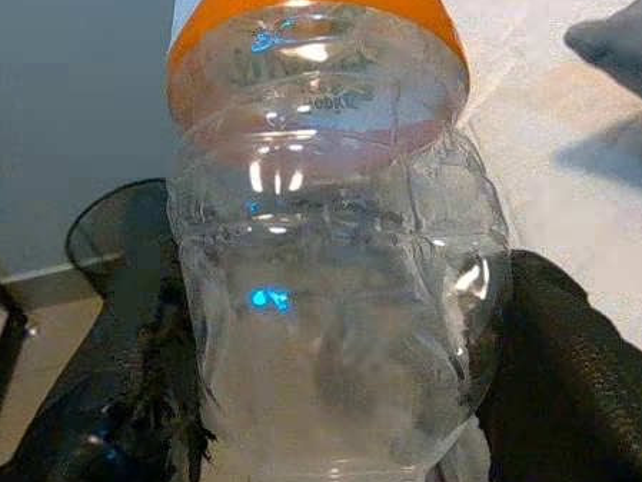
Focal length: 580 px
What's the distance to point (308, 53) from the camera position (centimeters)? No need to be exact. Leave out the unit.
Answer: 8
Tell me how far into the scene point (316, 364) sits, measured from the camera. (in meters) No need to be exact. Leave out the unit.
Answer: 0.07
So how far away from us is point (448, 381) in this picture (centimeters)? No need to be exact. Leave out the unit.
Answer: 8
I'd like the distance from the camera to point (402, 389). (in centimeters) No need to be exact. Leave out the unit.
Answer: 8
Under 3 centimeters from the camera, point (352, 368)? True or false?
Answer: False.
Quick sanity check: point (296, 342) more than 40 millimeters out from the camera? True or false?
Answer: True.
